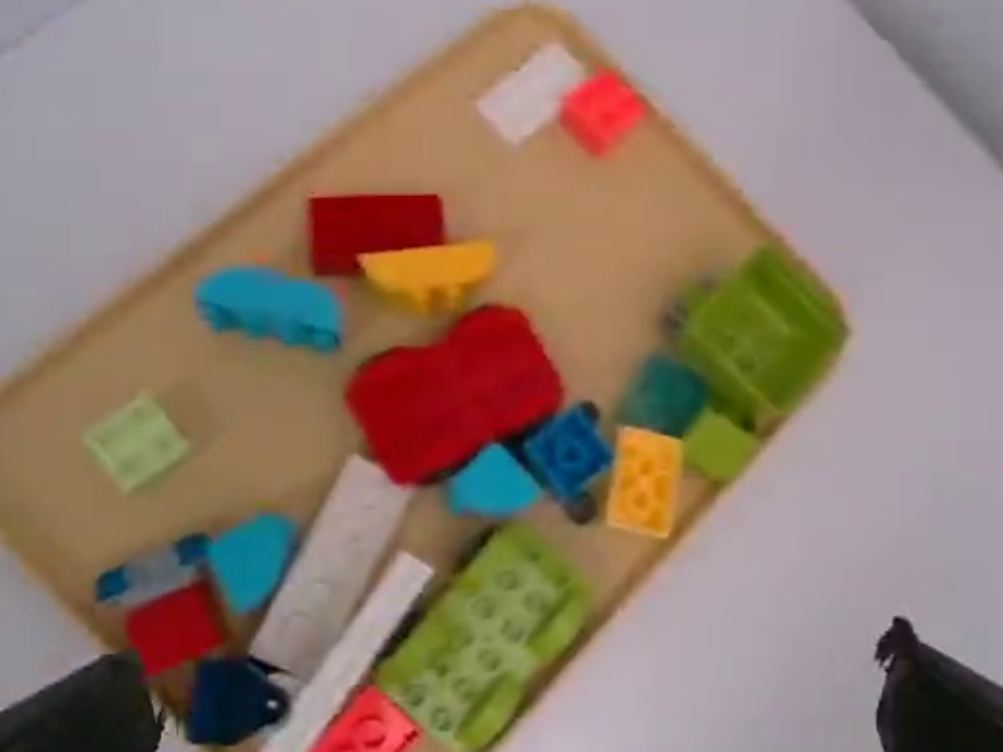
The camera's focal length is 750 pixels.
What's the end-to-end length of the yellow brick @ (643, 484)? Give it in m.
About 0.049 m
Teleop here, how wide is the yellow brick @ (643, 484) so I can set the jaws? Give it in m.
About 0.034 m
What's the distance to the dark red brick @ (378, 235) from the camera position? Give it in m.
About 0.353 m
